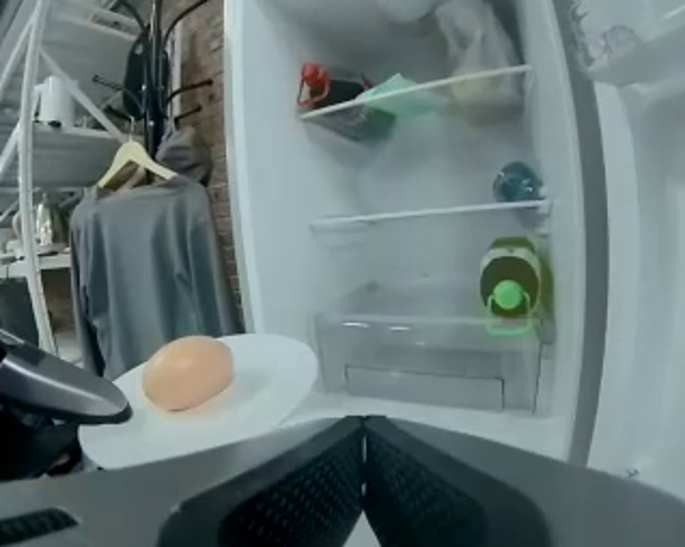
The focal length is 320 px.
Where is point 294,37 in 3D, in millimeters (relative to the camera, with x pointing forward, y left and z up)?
(546, 99, 454)

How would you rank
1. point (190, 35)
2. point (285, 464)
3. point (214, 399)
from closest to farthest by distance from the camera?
1. point (285, 464)
2. point (214, 399)
3. point (190, 35)

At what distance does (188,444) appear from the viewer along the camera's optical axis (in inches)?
5.80

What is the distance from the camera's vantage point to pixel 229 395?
0.185 metres

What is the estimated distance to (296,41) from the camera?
0.553m

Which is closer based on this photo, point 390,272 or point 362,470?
point 362,470

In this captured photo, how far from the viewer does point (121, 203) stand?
0.746 metres

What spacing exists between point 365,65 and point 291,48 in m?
0.235

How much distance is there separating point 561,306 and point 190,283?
720mm

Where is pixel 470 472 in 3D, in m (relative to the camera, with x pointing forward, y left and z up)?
(0.069, -0.031, -0.049)

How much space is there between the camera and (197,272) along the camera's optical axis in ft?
2.301

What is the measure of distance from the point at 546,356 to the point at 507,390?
80 millimetres

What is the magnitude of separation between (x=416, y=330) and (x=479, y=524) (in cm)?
46.0

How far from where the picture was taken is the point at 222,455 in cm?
7.9

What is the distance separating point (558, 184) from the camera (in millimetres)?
362

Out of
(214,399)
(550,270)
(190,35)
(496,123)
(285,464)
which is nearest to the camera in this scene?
(285,464)

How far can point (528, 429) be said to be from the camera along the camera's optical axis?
1.301 feet

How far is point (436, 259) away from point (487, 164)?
26.1 centimetres

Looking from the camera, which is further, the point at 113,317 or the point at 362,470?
the point at 113,317

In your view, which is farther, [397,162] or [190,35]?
[190,35]

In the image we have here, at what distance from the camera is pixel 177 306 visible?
0.747 meters

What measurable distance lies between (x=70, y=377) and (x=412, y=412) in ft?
1.536

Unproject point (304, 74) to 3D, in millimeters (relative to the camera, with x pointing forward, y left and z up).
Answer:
(502, 68, 338)
